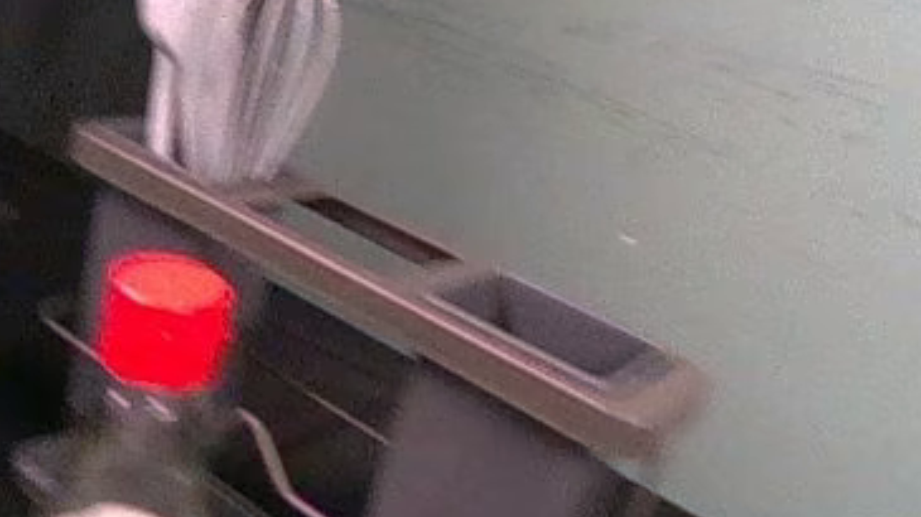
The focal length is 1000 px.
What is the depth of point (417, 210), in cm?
95.2
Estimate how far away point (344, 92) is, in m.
0.986
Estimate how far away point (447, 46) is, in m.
0.909
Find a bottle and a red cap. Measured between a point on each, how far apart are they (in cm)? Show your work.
Bottle: pixel (134, 510), depth ≈ 23.1 cm
Red cap: pixel (167, 306), depth ≈ 22.6 cm
Gap in the image plane ≈ 4.9 cm
Depth gap = 23.1 − 22.6 = 0.5 cm
Straight-line distance = √(gap in the image plane² + depth gap²) = √(4.9² + 0.5²) = 4.9 cm
